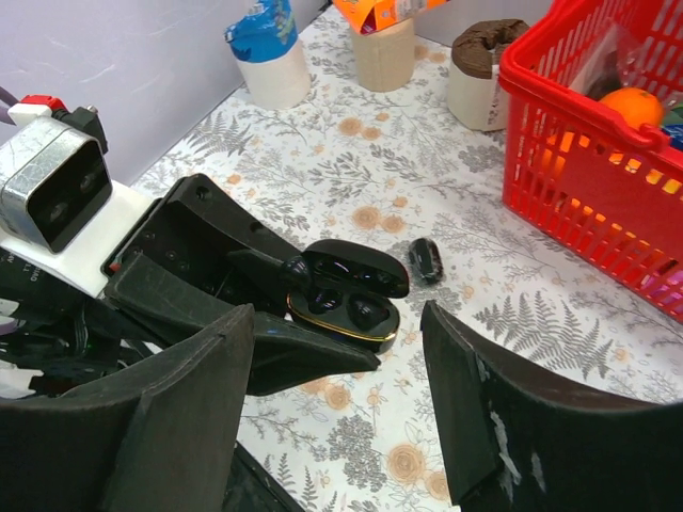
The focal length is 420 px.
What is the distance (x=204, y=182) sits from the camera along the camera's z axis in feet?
0.692

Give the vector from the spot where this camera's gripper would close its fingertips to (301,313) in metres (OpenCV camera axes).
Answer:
(-0.017, 0.005, 0.047)

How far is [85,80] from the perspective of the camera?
2.046 feet

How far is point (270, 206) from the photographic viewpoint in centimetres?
65.0

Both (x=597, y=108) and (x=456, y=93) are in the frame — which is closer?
(x=597, y=108)

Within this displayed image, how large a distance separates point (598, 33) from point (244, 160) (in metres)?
0.518

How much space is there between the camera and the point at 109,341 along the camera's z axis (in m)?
0.296

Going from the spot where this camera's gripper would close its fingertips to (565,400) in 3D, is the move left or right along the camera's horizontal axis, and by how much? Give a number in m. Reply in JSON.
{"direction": "right", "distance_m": 0.037}

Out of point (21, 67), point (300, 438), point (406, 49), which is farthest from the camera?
point (406, 49)

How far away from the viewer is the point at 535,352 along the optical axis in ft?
1.621

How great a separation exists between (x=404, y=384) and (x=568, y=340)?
20.0 centimetres

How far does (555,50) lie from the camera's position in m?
0.428

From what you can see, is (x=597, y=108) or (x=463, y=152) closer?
(x=597, y=108)

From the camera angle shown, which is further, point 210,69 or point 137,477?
point 210,69

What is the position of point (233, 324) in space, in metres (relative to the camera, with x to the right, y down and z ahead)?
(-0.031, 0.019, 0.121)

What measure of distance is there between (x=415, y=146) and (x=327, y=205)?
170 millimetres

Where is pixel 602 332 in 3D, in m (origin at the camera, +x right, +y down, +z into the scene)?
(0.309, 0.085, 0.492)

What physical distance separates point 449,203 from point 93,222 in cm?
49.4

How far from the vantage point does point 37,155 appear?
155 millimetres

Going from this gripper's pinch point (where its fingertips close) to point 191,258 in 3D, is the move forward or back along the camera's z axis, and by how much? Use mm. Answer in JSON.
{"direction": "forward", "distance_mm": 64}

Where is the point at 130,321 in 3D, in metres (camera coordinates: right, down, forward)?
(-0.100, 0.029, 0.197)

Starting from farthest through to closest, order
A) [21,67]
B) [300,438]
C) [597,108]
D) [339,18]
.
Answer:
[339,18] > [21,67] > [300,438] > [597,108]

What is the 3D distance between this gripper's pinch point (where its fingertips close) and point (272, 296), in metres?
0.095

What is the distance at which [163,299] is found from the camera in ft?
0.596

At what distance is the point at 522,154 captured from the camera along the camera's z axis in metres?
0.470

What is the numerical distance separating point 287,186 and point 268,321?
49.3 centimetres

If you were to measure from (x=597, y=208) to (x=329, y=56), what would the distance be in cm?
56.3
